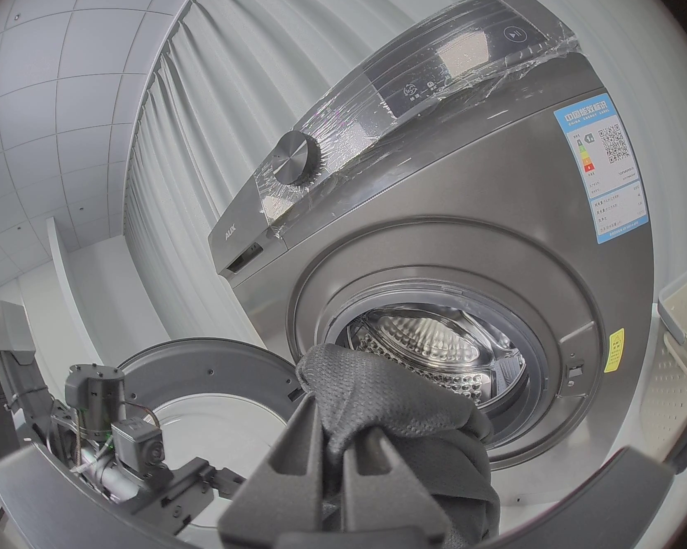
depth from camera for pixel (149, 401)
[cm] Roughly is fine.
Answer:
21 cm
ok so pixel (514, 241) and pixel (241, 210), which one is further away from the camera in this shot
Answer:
pixel (241, 210)
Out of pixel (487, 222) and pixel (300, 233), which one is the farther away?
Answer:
pixel (300, 233)
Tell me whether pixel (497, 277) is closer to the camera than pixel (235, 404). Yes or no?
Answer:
yes
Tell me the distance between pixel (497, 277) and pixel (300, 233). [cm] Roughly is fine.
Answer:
22 cm
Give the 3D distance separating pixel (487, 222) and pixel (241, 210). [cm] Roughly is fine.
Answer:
31 cm
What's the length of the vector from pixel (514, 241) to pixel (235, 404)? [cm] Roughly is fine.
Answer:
41 cm
